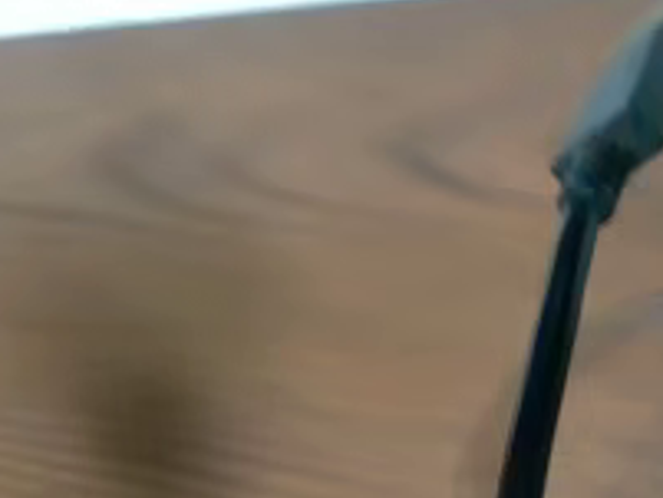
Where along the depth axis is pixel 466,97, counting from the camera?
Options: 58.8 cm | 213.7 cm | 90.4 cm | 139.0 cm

58.8 cm

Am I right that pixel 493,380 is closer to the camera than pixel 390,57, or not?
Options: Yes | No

Yes

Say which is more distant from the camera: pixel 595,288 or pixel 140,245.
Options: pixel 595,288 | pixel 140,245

pixel 140,245

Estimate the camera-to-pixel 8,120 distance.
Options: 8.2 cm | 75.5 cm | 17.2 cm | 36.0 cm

75.5 cm

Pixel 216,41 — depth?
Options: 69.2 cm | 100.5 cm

69.2 cm

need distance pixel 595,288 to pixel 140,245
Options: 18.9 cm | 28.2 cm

28.2 cm

